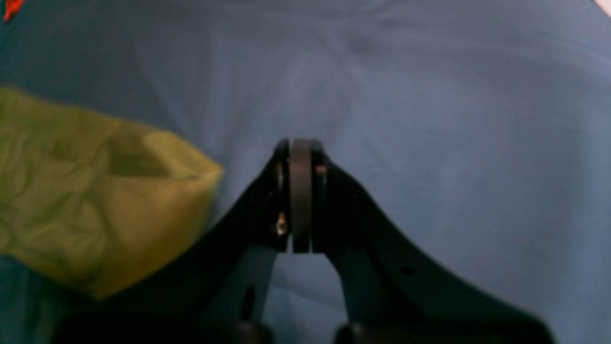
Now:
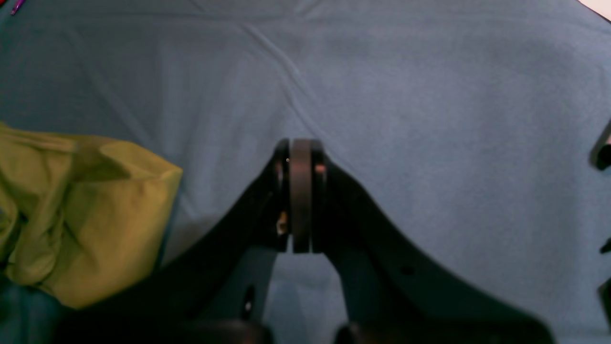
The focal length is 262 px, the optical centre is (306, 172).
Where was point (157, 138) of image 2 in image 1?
[200, 133]
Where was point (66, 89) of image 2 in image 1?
[109, 70]
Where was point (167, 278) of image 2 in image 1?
on the gripper
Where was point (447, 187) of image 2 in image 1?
[519, 228]
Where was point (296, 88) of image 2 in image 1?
[355, 96]
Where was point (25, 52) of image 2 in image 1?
[70, 26]
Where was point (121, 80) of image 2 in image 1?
[167, 66]
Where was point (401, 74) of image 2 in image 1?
[475, 94]
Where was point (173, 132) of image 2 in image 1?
[218, 129]
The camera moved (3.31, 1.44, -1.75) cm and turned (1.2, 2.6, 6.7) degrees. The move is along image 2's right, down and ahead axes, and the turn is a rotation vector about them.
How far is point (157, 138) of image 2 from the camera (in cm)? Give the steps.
In image 1: (200, 133)
Lens distortion: small
Without the rotation = (200, 133) rotated by (-1.2, -2.6, -6.7) degrees = (183, 151)
Disparity in x = 183 - 157 = 26 px
Pixels from centre = 183 - 306 = -123 px
Depth = (focal length * move right - pixels from centre * move ahead) / disparity = (262 * 3.31 - (-123) * (-1.75)) / 26 = (867.22 - 215.25) / 26 = 651.97 / 26 = 25.1 cm
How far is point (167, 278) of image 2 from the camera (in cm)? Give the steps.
In image 1: it moves with the camera, so can't triangulate
Depth ≈ 5.4 cm
